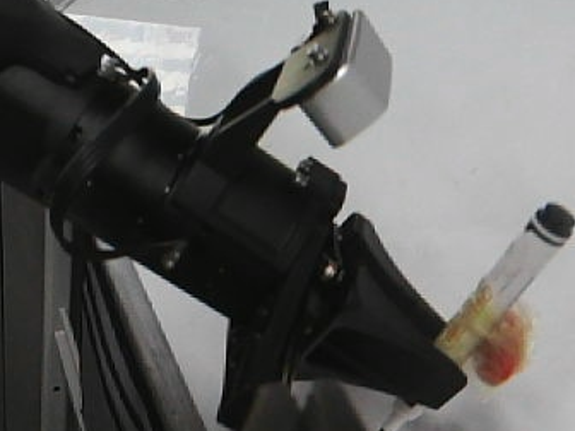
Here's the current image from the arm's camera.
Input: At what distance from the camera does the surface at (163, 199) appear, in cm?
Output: 29.8 centimetres.
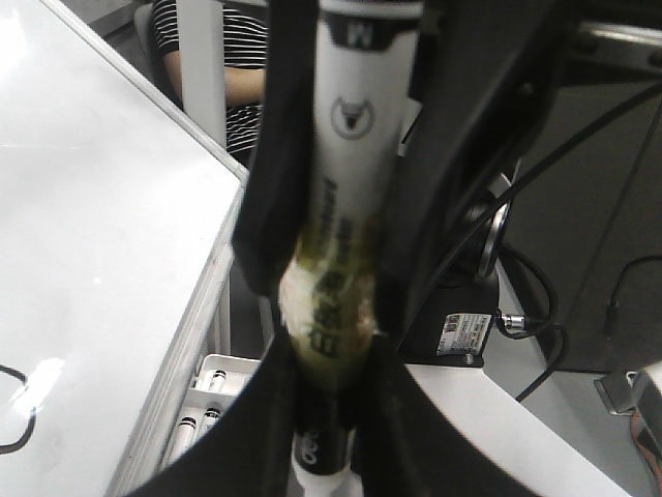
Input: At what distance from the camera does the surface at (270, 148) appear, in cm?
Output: 8.3 centimetres.
